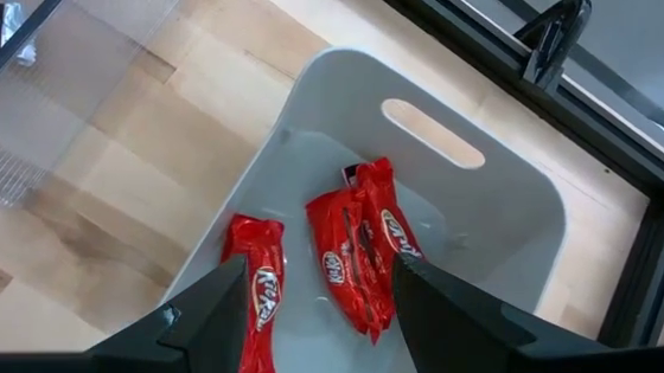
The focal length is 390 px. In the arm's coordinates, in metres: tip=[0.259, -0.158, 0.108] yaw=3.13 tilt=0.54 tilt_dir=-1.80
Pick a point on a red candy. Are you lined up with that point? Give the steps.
Red candy: at (255, 235)
Spot straight below the gripper: (288, 275)
Gap right in the picture ≈ -0.020 m
Gap up in the picture ≈ 0.021 m
Picture right, in the arm's axes = (cos(yaw), sin(yaw)) = (cos(3.13), sin(3.13)) = (-1.000, 0.012)
Picture up, in the arm's axes = (-sin(yaw), cos(yaw)) = (-0.012, -1.000)
Move = gap right × picture right + gap up × picture up = -0.020 × (-1.000, 0.012) + 0.021 × (-0.012, -1.000) = (0.020, -0.021) m
Goal = tip + move = (0.259, -0.158) + (0.020, -0.021) = (0.279, -0.179) m
Length of the move = √(0.020² + (-0.021)²) = 0.029 m
Lined up (within 0.02 m)? 0.029 ≥ 0.02, so no
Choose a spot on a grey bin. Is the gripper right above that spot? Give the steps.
Grey bin: at (484, 212)
Spot straight below the gripper: (288, 275)
Gap right in the picture ≈ 0.100 m
Gap up in the picture ≈ 0.033 m
Picture right, in the arm's axes = (cos(yaw), sin(yaw)) = (cos(3.13), sin(3.13)) = (-1.000, 0.012)
Picture up, in the arm's axes = (-sin(yaw), cos(yaw)) = (-0.012, -1.000)
Move = gap right × picture right + gap up × picture up = 0.100 × (-1.000, 0.012) + 0.033 × (-0.012, -1.000) = (-0.100, -0.032) m
Goal = tip + move = (0.259, -0.158) + (-0.100, -0.032) = (0.159, -0.190) m
Length of the move = √((-0.100)² + (-0.032)²) = 0.105 m
Lined up (within 0.02 m)? 0.105 ≥ 0.02, so no
